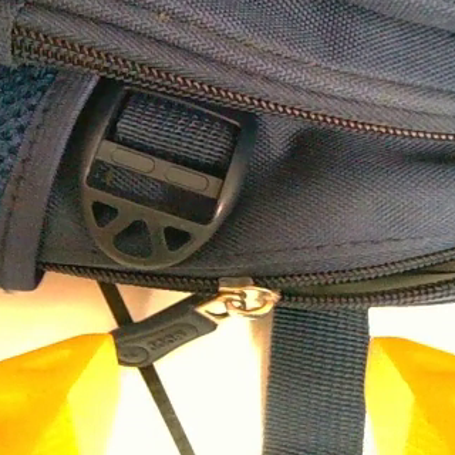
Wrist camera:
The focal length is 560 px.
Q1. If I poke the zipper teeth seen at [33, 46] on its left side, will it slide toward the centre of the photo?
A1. Yes

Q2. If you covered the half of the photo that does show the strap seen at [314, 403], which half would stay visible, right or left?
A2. Left

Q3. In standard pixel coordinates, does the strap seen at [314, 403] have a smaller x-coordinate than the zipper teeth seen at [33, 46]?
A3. No

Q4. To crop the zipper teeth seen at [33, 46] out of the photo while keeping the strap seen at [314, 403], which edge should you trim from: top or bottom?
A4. Top

